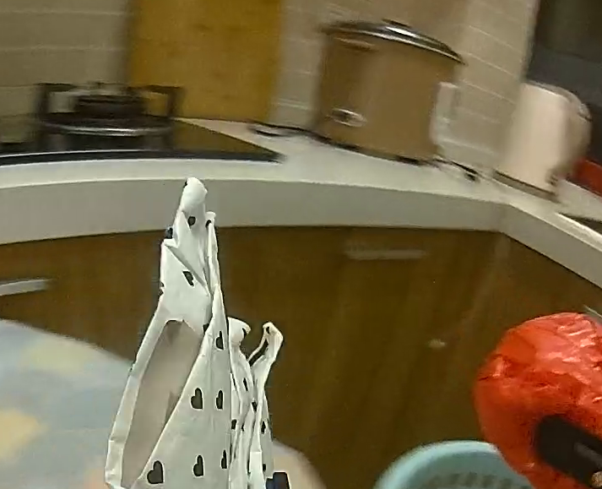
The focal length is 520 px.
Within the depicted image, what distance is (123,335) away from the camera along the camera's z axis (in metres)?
0.50

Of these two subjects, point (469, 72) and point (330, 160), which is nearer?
point (330, 160)

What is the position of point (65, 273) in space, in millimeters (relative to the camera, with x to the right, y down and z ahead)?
(-213, 19, 439)

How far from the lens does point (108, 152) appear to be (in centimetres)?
50.0

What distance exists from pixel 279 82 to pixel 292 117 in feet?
0.30

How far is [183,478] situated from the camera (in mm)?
70

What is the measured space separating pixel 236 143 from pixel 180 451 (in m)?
0.62

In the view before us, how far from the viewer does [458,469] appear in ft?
1.42

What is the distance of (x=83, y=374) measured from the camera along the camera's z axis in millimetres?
331

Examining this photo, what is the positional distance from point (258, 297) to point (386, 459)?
0.52 m

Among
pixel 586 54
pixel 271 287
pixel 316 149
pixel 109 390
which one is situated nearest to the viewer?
pixel 109 390

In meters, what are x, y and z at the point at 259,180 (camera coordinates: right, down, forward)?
(-0.041, -0.066, 0.524)

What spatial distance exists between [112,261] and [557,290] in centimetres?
62.9

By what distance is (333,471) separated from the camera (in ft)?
2.73

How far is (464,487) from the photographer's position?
17.32 inches

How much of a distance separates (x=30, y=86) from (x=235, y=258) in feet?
2.01

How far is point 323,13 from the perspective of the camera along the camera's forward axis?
45.33 inches

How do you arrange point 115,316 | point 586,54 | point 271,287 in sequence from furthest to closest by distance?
1. point 586,54
2. point 271,287
3. point 115,316

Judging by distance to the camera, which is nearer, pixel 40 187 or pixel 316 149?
pixel 40 187

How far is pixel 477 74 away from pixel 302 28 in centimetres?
46.4

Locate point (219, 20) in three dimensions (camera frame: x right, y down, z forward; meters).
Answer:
(-0.149, -0.462, 0.981)

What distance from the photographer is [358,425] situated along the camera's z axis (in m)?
0.82

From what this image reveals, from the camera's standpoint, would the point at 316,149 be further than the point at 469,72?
No
